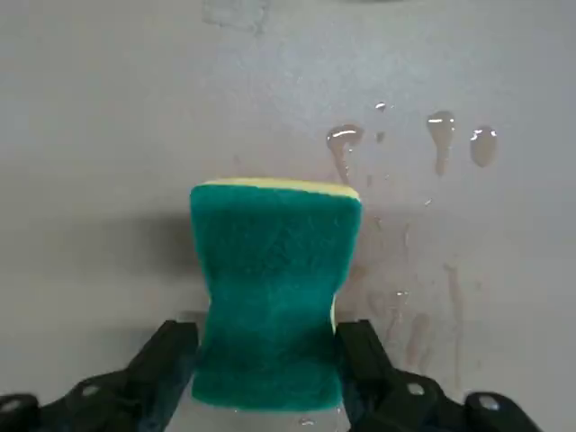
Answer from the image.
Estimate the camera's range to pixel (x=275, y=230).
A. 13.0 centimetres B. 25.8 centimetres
A.
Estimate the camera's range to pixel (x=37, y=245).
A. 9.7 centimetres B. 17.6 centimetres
B.
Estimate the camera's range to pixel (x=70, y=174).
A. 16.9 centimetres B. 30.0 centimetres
A.
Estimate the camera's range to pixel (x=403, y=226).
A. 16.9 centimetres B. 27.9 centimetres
A.
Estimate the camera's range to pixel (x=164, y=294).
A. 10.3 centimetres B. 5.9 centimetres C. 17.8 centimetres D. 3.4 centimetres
C.
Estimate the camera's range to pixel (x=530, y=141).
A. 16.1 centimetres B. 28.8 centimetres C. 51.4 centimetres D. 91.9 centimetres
A.
